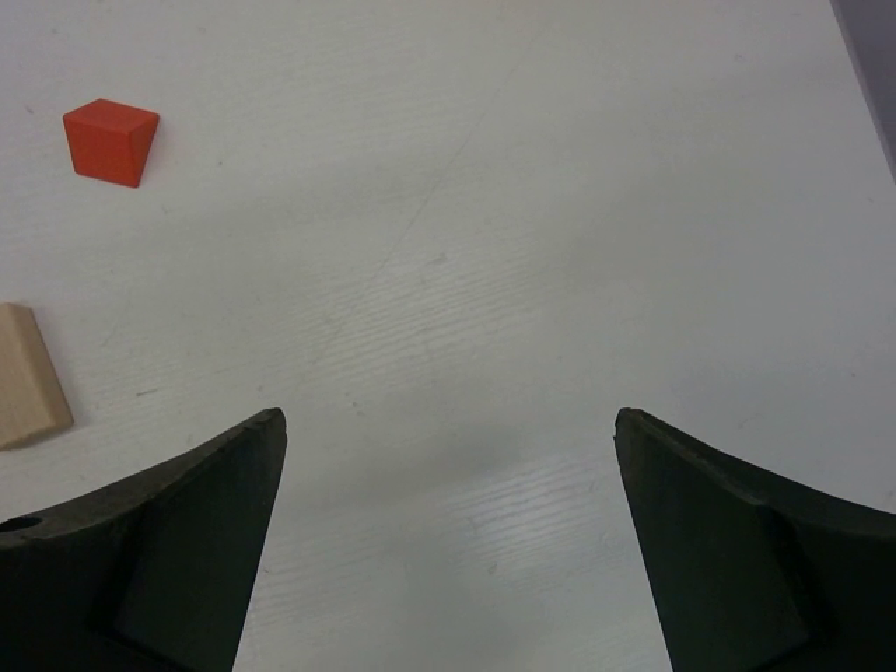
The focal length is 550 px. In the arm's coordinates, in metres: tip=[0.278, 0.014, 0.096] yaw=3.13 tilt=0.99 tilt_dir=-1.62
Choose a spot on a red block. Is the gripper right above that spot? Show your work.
Red block: at (109, 133)
Going straight down, the gripper lands at: (444, 409)
Error right in the image ≈ -0.148 m
Error up in the image ≈ 0.120 m
Image right, in the arm's axes = (cos(yaw), sin(yaw)) = (cos(3.13), sin(3.13)) = (-1.000, 0.012)
Image up, in the arm's axes = (-sin(yaw), cos(yaw)) = (-0.012, -1.000)
Move = error right · image right + error up · image up = -0.148 · (-1.000, 0.012) + 0.120 · (-0.012, -1.000) = (0.147, -0.122) m
Target = tip + move = (0.278, 0.014) + (0.147, -0.122) = (0.425, -0.108) m
Length of the move = √(0.147² + (-0.122)²) = 0.191 m
Lined up (within 0.02 m)? 0.191 ≥ 0.02, so no
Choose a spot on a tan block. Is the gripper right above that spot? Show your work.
Tan block: at (35, 412)
Going straight down, the gripper lands at: (444, 409)
Error right in the image ≈ -0.174 m
Error up in the image ≈ -0.002 m
Image right, in the arm's axes = (cos(yaw), sin(yaw)) = (cos(3.13), sin(3.13)) = (-1.000, 0.012)
Image up, in the arm's axes = (-sin(yaw), cos(yaw)) = (-0.012, -1.000)
Move = error right · image right + error up · image up = -0.174 · (-1.000, 0.012) + (-0.002) · (-0.012, -1.000) = (0.174, 0.000) m
Target = tip + move = (0.278, 0.014) + (0.174, 0.000) = (0.452, 0.014) m
Length of the move = √(0.174² + 0.000²) = 0.174 m
Lined up (within 0.02 m)? 0.174 ≥ 0.02, so no
